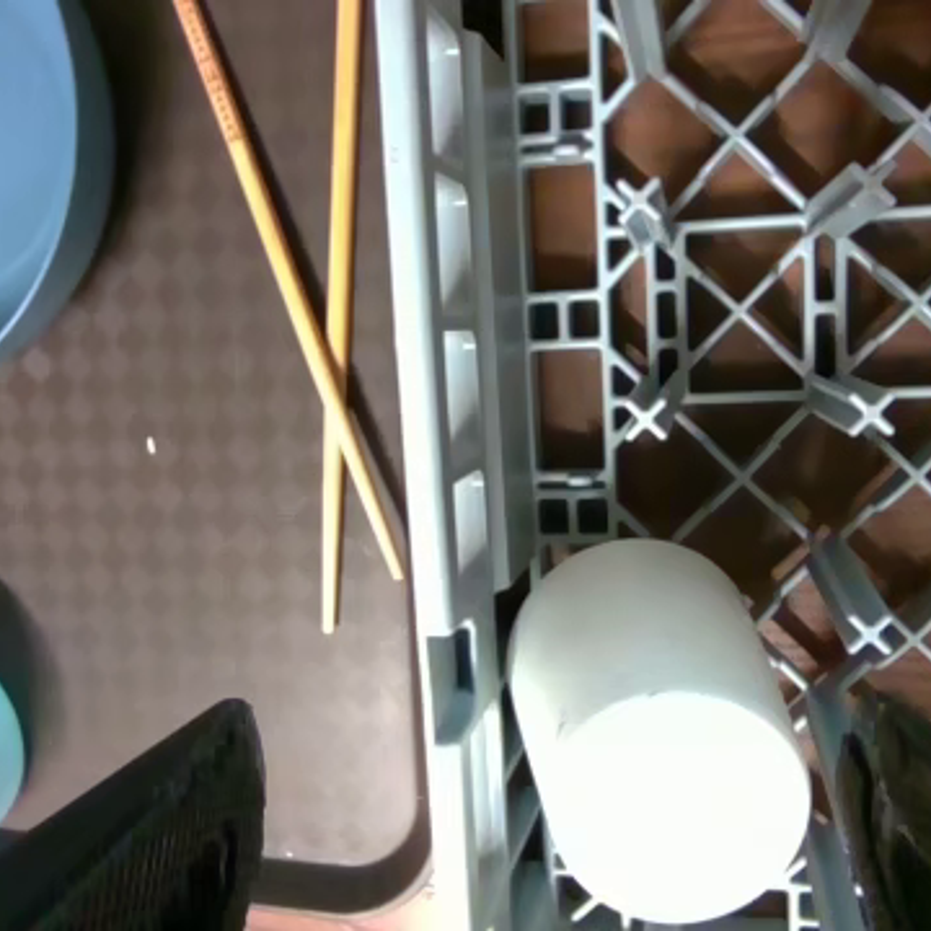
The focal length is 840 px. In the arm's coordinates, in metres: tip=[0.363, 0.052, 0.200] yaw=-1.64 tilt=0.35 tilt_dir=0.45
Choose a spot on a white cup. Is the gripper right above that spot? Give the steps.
White cup: pixel (645, 696)
Where the gripper would land: (644, 493)
Gap right in the image ≈ 0.008 m
Gap up in the image ≈ -0.026 m
Image right, in the arm's axes = (cos(yaw), sin(yaw)) = (cos(-1.64), sin(-1.64)) = (-0.069, -0.998)
Image up, in the arm's axes = (-sin(yaw), cos(yaw)) = (0.998, -0.069)
Move = gap right · image right + gap up · image up = 0.008 · (-0.069, -0.998) + (-0.026) · (0.998, -0.069) = (-0.026, -0.006) m
New position = tip + move = (0.363, 0.052) + (-0.026, -0.006) = (0.337, 0.046) m
Length of the move = √((-0.026)² + (-0.006)²) = 0.027 m
Lined up (within 0.02 m)? 0.027 ≥ 0.02, so no
